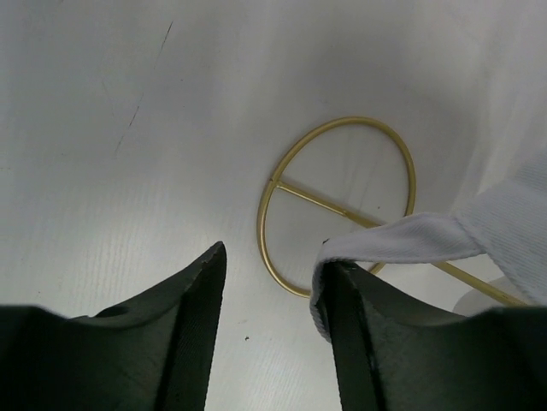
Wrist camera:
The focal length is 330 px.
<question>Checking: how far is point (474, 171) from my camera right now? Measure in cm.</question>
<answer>31.6 cm.</answer>
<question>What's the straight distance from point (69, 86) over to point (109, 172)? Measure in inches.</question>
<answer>1.7 in.</answer>
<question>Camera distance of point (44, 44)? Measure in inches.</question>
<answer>5.9 in.</answer>
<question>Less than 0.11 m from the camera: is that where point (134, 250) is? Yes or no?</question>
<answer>No.</answer>
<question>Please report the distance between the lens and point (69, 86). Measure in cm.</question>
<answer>15.8 cm.</answer>
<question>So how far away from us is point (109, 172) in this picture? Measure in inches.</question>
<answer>7.0 in.</answer>
